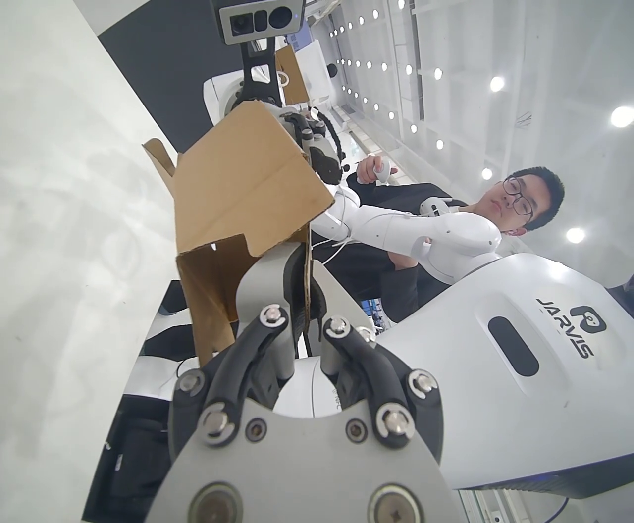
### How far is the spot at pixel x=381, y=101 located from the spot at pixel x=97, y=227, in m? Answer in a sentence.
The Euclidean distance from the spot at pixel x=381, y=101 to the spot at pixel x=97, y=227 measures 8.01 m.

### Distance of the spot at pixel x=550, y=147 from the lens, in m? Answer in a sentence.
The scene depth at the spot at pixel x=550, y=147 is 3.61 m.

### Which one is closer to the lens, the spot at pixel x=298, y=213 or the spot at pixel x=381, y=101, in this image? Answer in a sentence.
In the depth comparison of the spot at pixel x=298, y=213 and the spot at pixel x=381, y=101, the closer one is the spot at pixel x=298, y=213.

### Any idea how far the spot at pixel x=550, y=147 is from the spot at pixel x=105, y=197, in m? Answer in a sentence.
From the spot at pixel x=550, y=147 to the spot at pixel x=105, y=197 it is 5.74 m.

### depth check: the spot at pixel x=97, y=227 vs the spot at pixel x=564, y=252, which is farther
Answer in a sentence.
Between the spot at pixel x=97, y=227 and the spot at pixel x=564, y=252, the greater distance from the camera belongs to the spot at pixel x=564, y=252.

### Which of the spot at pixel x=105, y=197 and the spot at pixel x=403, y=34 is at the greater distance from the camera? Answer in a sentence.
Between the spot at pixel x=403, y=34 and the spot at pixel x=105, y=197, the one that lies farther from the camera is the spot at pixel x=403, y=34.

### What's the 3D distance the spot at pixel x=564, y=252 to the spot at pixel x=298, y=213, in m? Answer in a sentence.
A straight line from the spot at pixel x=564, y=252 to the spot at pixel x=298, y=213 would be 5.12 m long.

